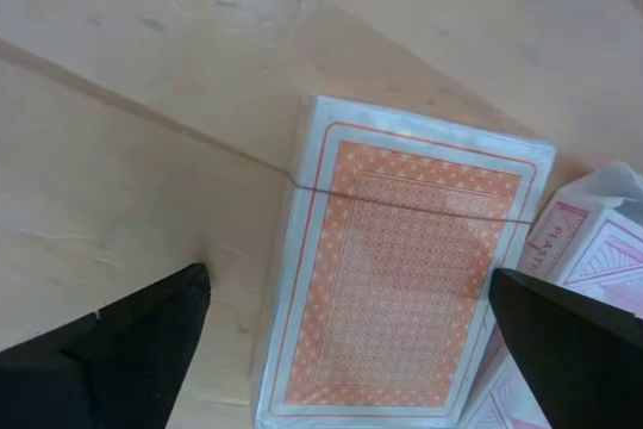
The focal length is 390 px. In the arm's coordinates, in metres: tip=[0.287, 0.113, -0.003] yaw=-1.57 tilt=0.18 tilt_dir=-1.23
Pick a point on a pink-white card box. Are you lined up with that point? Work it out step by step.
Pink-white card box: pixel (601, 268)
Spot straight below the gripper: (353, 282)
Gap right in the image ≈ 0.078 m
Gap up in the image ≈ -0.001 m
Image right, in the arm's axes = (cos(yaw), sin(yaw)) = (cos(-1.57), sin(-1.57)) = (0.001, -1.000)
Image up, in the arm's axes = (-sin(yaw), cos(yaw)) = (1.000, 0.001)
Move = gap right × image right + gap up × image up = 0.078 × (0.001, -1.000) + (-0.001) × (1.000, 0.001) = (-0.001, -0.078) m
New position = tip + move = (0.287, 0.113) + (-0.001, -0.078) = (0.286, 0.035) m
Distance to move = √((-0.001)² + (-0.078)²) = 0.078 m
Lined up (within 0.02 m)? 0.078 ≥ 0.02, so no
